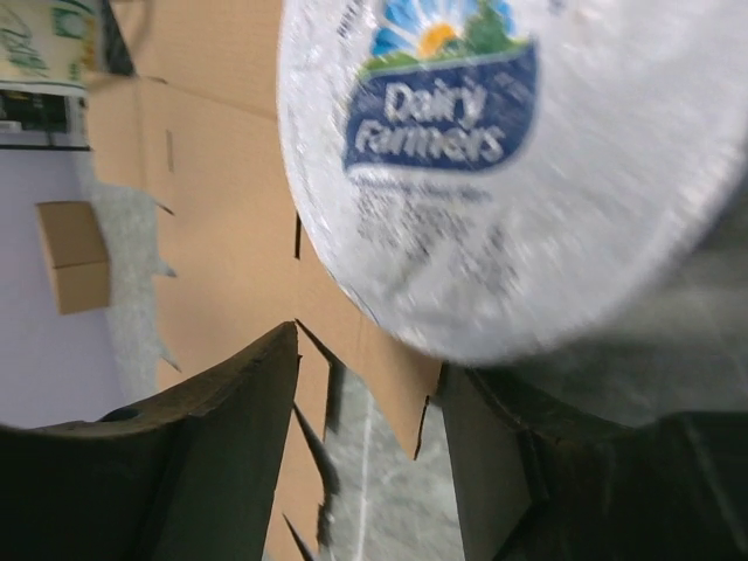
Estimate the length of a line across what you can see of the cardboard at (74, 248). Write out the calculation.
True size ≈ 14.8 cm
Opposite edges: (65, 202), (86, 310)
Size in pixels = √((86 - 65)² + (310 - 202)²) = 110 px
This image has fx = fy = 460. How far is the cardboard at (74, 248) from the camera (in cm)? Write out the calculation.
Distance = focal length × true size / size in pixels = 460 × 14.8 / 110 = 61.9 cm
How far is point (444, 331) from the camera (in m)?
0.06
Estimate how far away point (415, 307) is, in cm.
6.6
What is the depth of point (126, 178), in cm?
37.1
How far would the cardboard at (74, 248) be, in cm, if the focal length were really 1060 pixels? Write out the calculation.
Distance = focal length × true size / size in pixels = 1060 × 14.8 / 110 = 142.6 cm
